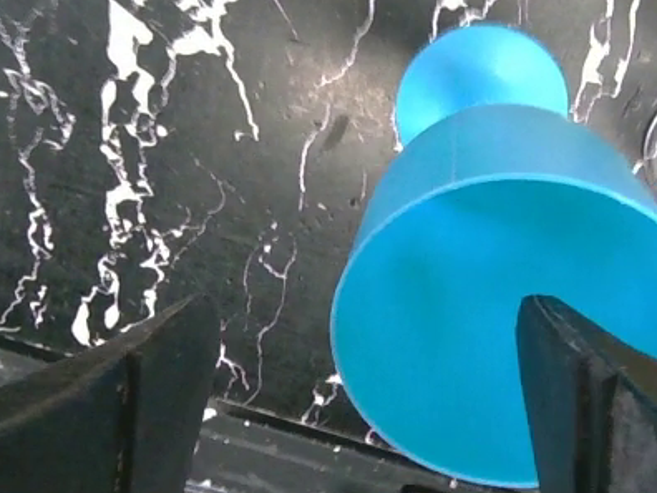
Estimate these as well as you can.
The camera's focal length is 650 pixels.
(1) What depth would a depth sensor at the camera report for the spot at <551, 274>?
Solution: around 7.4 inches
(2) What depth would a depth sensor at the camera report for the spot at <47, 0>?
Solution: around 11.1 inches
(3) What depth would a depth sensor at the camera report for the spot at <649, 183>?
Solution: around 11.1 inches
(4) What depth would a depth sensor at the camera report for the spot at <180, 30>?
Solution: around 11.0 inches
